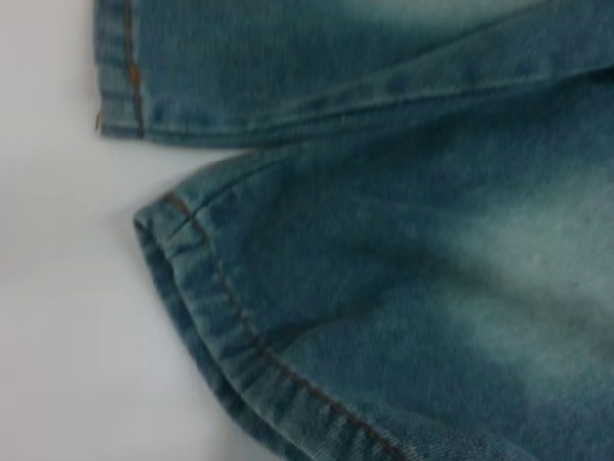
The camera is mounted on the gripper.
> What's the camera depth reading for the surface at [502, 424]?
8.7 in
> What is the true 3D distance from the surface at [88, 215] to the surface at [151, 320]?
1.8 in
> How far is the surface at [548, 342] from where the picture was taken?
8.9 in
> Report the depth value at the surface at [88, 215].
9.0 in
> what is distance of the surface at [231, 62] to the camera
9.0 in
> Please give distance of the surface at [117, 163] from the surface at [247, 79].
2.4 in
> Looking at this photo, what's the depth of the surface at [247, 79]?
9.0 in
